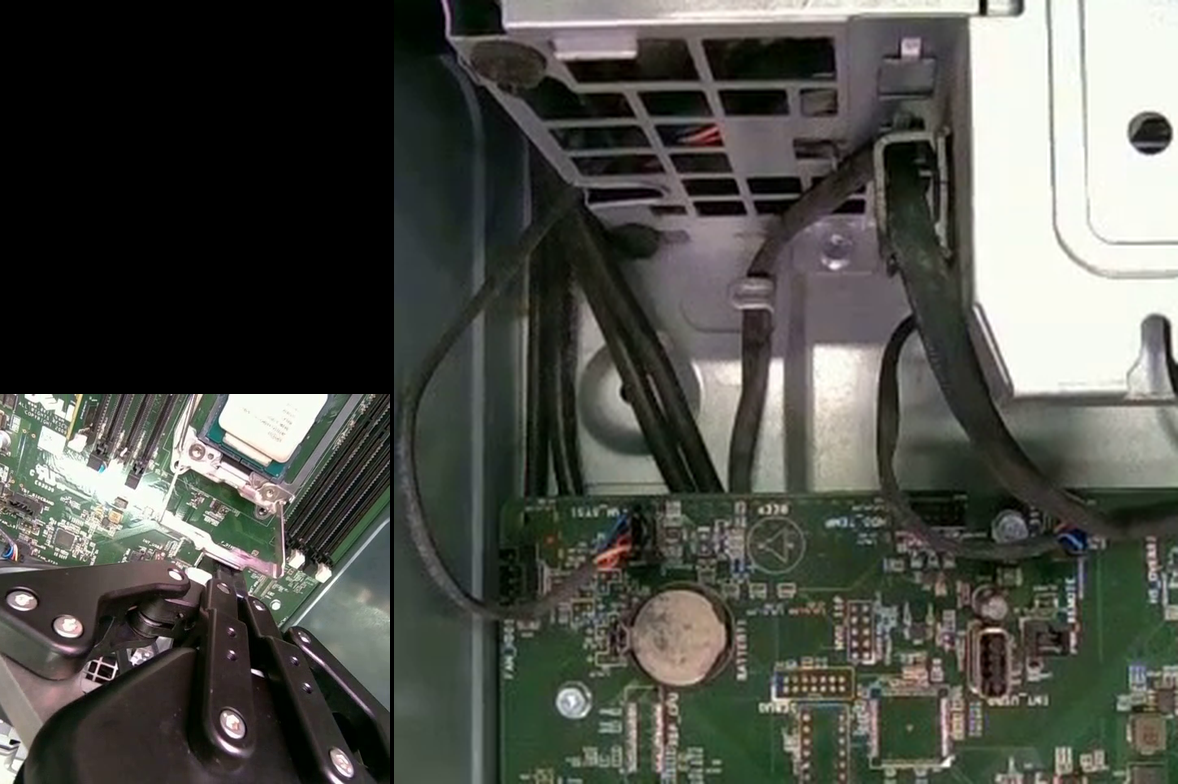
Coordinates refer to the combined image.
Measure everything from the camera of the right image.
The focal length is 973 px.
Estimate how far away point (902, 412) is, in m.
0.224
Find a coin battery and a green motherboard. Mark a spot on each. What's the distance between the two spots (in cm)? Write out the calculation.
Coin battery: at (681, 632), depth ≈ 20.3 cm
Green motherboard: at (1049, 704), depth ≈ 20.8 cm
Gap in the image plane ≈ 7.9 cm
Depth gap = 20.8 - 20.3 = 0.5 cm
Straight-line distance = √(gap in the image plane² + depth gap²) = √(7.9² + 0.5²) = 7.9 cm
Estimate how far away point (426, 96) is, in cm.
18.3
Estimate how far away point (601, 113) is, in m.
0.164
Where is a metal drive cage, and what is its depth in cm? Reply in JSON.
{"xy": [1145, 139], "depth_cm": 13.2}
